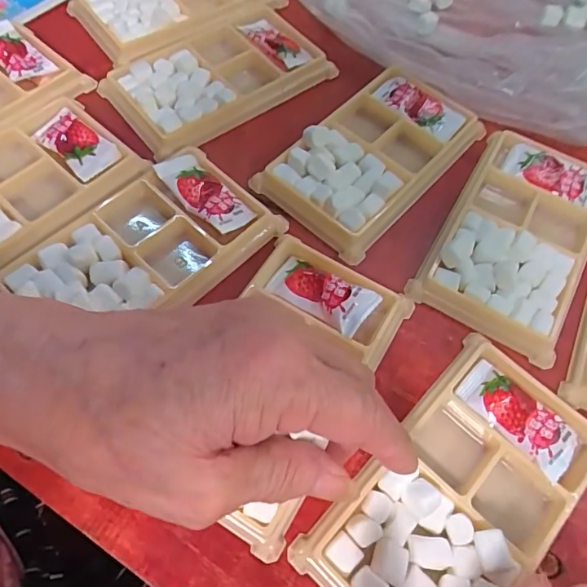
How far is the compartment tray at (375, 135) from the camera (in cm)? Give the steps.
Edges: (431, 89), (299, 223)
Actual size ≈ 11.5 cm
Size in the image = √((431 − 299)² + (223 − 89)²) = 188 px
Focal length ≈ 480 px
Depth = focal length × actual size / size in the image = 480 × 11.5 / 188 = 29.4 cm
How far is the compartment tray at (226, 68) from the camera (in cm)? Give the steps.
Edges: (126, 121), (312, 43)
Actual size ≈ 13.3 cm
Size in the image = √((312 − 126)² + (121 − 43)²) = 202 px
Depth = focal length × actual size / size in the image = 480 × 13.3 / 202 = 31.6 cm
